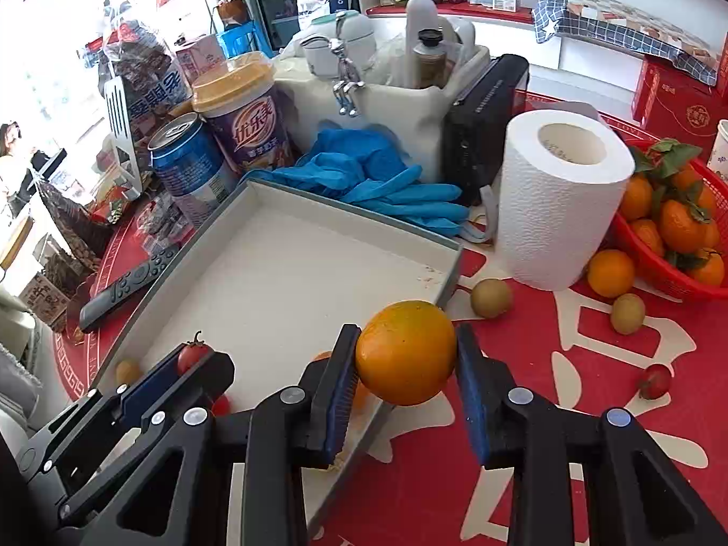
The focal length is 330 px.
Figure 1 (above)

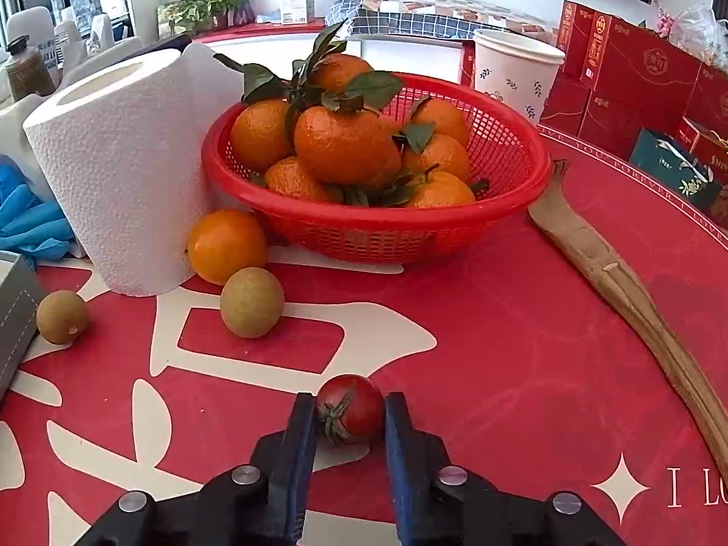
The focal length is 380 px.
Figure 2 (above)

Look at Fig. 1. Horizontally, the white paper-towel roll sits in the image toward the right.
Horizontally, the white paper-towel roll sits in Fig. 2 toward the left.
